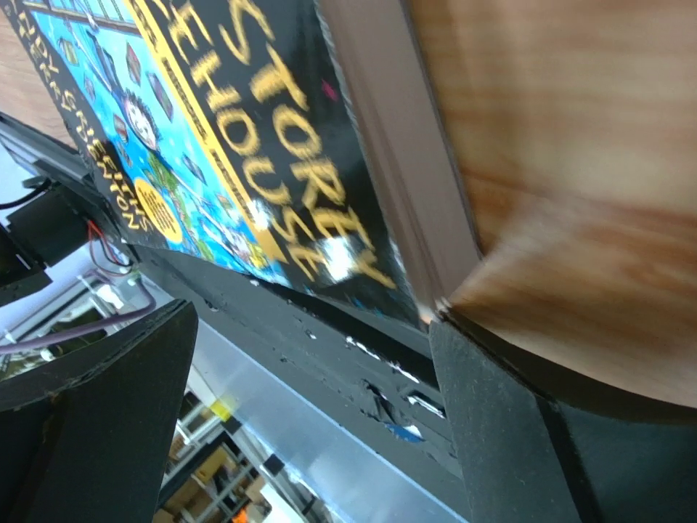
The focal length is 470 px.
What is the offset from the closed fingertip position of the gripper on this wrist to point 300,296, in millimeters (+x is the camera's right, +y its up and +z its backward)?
(-13, -1, -86)

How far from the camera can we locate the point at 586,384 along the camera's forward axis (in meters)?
0.09

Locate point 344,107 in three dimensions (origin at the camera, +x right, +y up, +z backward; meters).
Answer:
(-0.001, 0.028, -0.085)

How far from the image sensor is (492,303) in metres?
0.13

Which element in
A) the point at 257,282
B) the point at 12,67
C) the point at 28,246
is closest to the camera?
the point at 257,282

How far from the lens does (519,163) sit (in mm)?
97

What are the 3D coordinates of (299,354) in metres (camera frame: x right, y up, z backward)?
(-0.030, -0.055, -0.279)

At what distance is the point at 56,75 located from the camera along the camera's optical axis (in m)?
0.19

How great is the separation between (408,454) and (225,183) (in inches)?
7.48

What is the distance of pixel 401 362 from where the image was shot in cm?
19.9

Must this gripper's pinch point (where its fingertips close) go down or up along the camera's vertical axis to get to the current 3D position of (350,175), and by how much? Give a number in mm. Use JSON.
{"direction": "up", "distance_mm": 34}

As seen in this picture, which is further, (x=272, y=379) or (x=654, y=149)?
(x=272, y=379)

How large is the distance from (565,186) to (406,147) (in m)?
0.03

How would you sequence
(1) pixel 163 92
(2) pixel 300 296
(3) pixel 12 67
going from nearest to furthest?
1. (1) pixel 163 92
2. (2) pixel 300 296
3. (3) pixel 12 67

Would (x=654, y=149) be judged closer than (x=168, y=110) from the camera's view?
Yes

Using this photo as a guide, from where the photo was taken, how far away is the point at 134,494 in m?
0.10

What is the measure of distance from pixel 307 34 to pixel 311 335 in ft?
0.61

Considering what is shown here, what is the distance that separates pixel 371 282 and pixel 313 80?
0.157 feet

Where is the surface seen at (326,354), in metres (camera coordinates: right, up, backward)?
(-0.012, -0.049, -0.249)

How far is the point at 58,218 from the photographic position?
423 millimetres

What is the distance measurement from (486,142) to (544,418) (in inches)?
2.13

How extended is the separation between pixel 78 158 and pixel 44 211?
78mm

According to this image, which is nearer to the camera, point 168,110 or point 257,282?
point 168,110

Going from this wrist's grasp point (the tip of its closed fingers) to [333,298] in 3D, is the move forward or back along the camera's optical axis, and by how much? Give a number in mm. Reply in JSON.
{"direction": "back", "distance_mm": 19}

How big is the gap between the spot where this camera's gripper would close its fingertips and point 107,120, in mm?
113

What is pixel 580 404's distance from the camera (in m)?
0.07

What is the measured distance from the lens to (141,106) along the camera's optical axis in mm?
146
